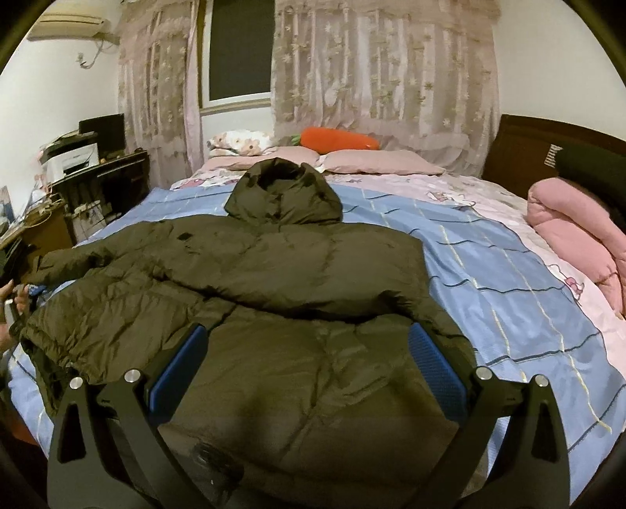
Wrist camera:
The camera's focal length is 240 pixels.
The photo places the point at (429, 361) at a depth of 0.082 m.
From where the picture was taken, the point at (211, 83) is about 1.384 m away.
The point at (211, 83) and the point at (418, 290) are 1.953 m apart.
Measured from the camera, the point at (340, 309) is 0.260 m away.
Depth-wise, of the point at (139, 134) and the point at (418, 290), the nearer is the point at (418, 290).
